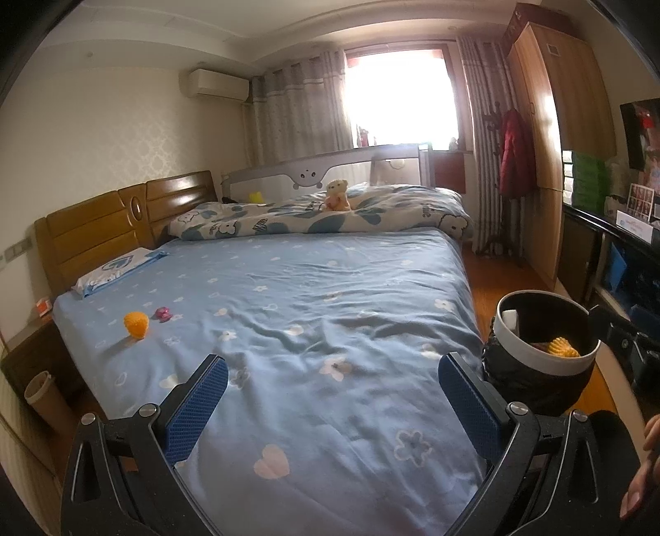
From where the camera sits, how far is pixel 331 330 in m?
0.414

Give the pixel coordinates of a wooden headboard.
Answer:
(103, 235)

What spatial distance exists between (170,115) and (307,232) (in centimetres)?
166.5

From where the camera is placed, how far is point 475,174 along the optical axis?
1.978 meters

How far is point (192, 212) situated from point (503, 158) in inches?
96.81

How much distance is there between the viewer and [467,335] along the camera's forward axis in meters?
0.385

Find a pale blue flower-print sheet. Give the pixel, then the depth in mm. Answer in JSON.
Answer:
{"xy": [330, 297], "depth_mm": 564}

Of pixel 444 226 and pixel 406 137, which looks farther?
pixel 406 137

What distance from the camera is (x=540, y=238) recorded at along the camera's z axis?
59.09 inches

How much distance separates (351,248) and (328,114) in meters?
1.883

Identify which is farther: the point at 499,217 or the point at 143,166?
the point at 499,217

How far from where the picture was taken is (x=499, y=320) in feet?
1.007

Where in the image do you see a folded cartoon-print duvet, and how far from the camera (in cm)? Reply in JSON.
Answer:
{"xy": [314, 215], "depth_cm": 127.4}

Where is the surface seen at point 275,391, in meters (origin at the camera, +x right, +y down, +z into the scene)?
(-0.073, 0.140, 0.304)

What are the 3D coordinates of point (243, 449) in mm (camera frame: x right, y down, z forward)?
(-98, 183, 226)

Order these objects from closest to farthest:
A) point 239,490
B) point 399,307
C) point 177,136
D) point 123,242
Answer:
point 239,490 → point 399,307 → point 123,242 → point 177,136

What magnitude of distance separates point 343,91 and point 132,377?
2.574 metres

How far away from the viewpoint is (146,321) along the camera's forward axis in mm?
487

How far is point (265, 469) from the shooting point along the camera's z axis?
0.669 feet

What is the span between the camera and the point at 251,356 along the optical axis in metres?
0.381

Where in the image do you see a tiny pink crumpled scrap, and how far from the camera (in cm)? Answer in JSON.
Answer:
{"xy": [163, 313], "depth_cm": 58.1}
